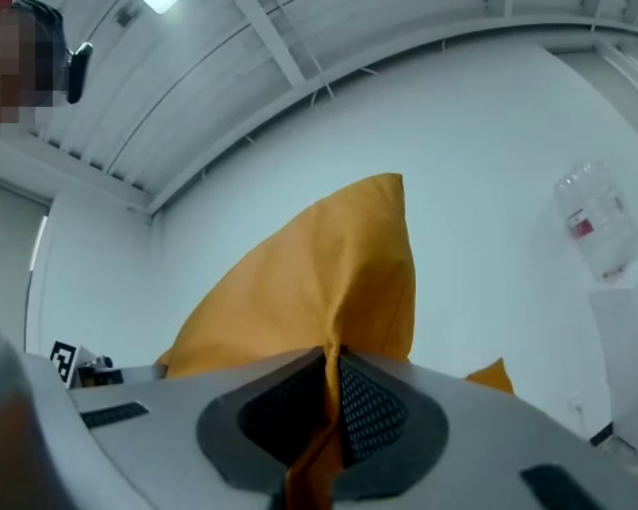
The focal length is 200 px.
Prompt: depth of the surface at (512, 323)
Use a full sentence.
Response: The surface at (512, 323) has a depth from the camera of 0.61 m.

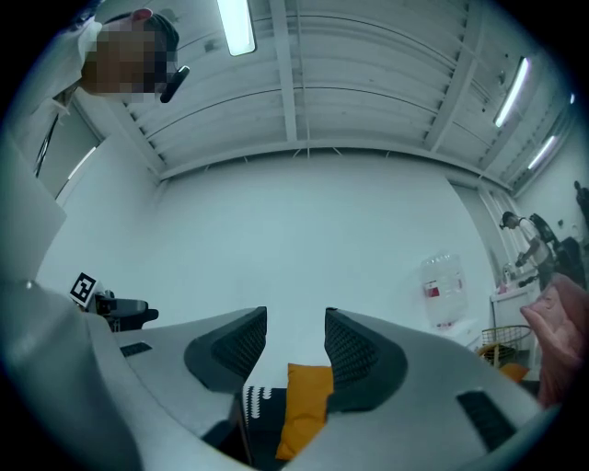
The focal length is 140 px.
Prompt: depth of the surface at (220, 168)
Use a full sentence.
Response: The surface at (220, 168) has a depth from the camera of 1.55 m.

